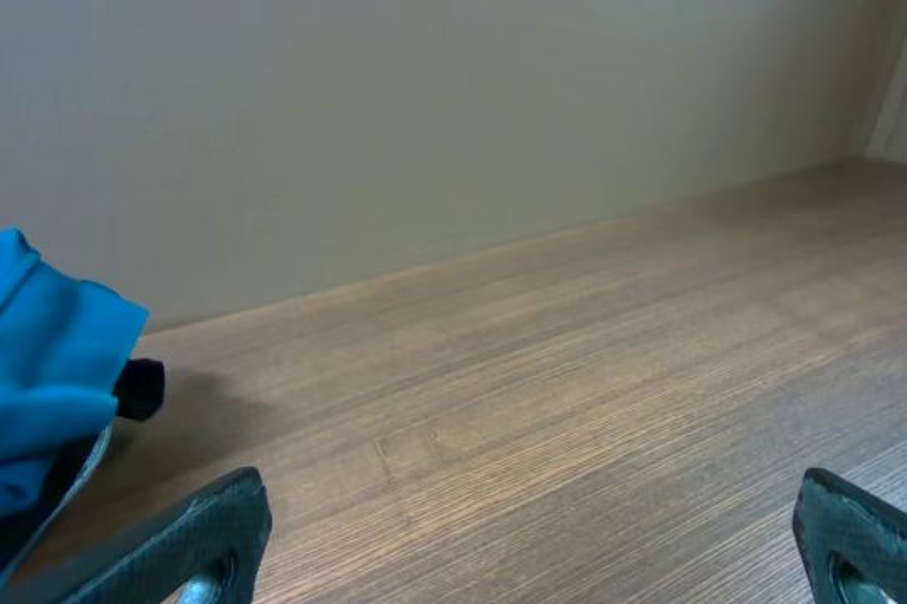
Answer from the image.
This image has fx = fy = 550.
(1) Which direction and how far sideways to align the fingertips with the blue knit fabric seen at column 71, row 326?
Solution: That's 26.7 centimeters left.
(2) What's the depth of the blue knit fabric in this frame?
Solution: Somewhere near 31.0 centimeters.
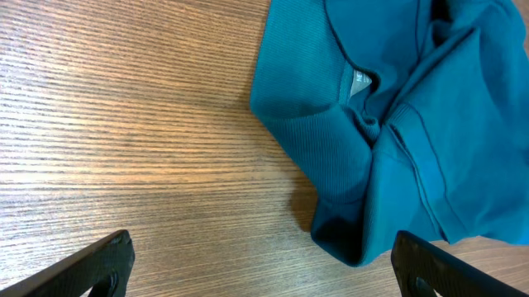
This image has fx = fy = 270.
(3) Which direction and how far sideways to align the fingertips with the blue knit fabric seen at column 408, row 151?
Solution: That's 11.3 centimeters right.
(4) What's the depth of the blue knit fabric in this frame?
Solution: Somewhere near 20.8 centimeters.
